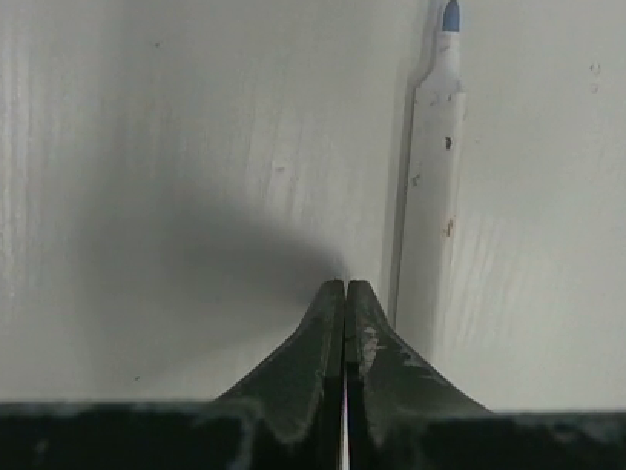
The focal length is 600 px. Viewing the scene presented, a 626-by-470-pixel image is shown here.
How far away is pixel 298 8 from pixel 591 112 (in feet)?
0.29

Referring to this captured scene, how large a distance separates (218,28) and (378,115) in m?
0.04

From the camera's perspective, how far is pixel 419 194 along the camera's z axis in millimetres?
150

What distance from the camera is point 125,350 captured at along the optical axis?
0.451 feet

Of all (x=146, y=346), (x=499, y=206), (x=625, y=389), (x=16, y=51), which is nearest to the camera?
(x=16, y=51)

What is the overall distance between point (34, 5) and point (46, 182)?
0.03m

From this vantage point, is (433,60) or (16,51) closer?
(16,51)

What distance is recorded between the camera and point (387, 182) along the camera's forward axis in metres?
0.15

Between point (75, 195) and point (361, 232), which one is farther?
point (361, 232)

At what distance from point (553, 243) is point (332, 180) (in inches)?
2.88

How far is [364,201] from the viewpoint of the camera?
147mm

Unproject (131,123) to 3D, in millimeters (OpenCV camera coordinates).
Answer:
(-37, -23, 124)

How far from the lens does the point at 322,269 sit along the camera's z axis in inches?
5.83

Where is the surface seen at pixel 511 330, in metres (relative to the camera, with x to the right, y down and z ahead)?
(0.059, 0.028, 0.175)

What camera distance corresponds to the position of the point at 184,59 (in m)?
0.12

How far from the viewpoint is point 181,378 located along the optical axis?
14.4 centimetres

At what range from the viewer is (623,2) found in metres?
0.16

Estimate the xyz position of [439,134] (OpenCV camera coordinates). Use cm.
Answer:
(3.1, -2.5, 14.5)

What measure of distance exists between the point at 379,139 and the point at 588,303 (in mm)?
92

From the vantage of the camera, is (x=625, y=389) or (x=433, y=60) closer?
(x=433, y=60)

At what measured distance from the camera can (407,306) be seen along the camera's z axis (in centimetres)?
15.9

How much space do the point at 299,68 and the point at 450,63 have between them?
0.04m

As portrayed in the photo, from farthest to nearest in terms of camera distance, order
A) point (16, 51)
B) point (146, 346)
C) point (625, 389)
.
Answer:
1. point (625, 389)
2. point (146, 346)
3. point (16, 51)
